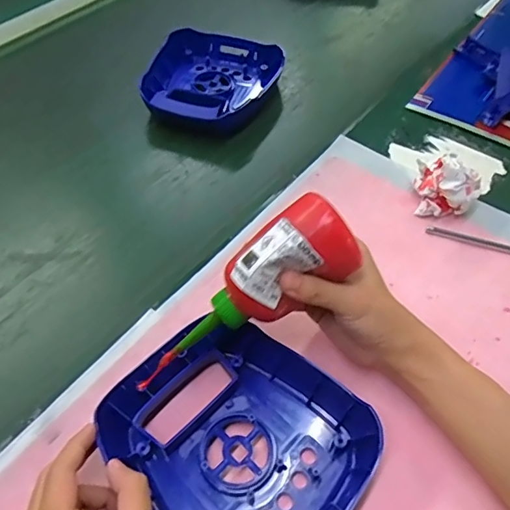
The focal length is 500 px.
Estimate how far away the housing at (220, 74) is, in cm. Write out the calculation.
Opposite edges: (145, 72), (268, 96)
True size: about 16.8 cm
Apparent size = sqrt((268 - 145)^2 + (96 - 72)^2) = 125 px
Distance from the camera = focal length * true size / apparent size = 500 * 16.8 / 125 = 67.2 cm
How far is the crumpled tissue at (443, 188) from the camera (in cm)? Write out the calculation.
Opposite edges: (413, 185), (481, 185)
True size: about 7.1 cm
Apparent size = 481 - 413 = 68 px
Distance from the camera = focal length * true size / apparent size = 500 * 7.1 / 68 = 52.2 cm
